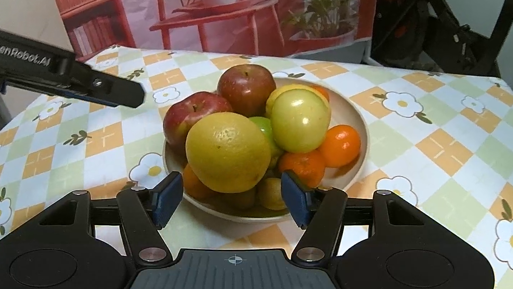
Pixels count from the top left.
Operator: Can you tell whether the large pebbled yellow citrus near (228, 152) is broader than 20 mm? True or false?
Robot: true
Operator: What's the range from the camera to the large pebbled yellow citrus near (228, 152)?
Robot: The depth is 6.5 in.
